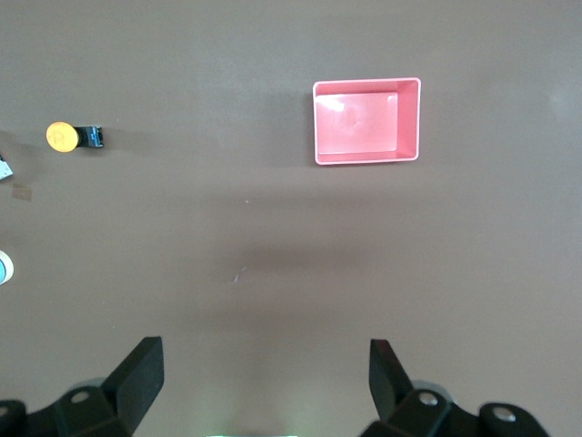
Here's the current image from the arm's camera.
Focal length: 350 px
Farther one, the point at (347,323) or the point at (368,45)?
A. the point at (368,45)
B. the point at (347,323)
B

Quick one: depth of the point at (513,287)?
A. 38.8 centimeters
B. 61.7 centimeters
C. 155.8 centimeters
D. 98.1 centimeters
B

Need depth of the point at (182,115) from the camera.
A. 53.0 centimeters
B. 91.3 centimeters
A

